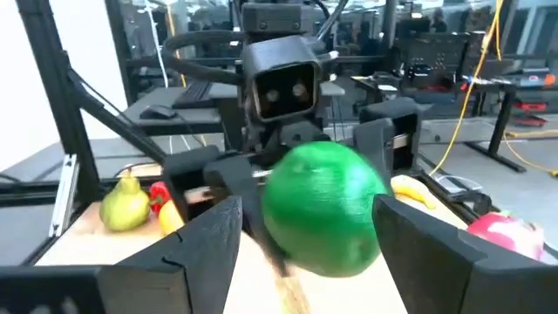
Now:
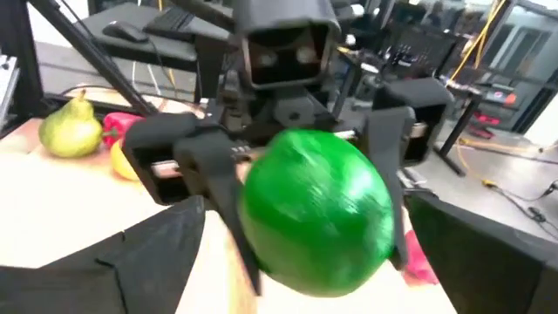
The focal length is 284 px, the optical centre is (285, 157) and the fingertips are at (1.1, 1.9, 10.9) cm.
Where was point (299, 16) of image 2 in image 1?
[289, 61]
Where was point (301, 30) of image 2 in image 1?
[292, 70]
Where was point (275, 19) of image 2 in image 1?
[272, 64]
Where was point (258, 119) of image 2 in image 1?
[268, 146]
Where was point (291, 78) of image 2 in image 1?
[291, 111]
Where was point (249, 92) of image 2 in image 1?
[259, 125]
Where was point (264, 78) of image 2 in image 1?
[270, 113]
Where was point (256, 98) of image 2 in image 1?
[265, 130]
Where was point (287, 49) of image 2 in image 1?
[285, 86]
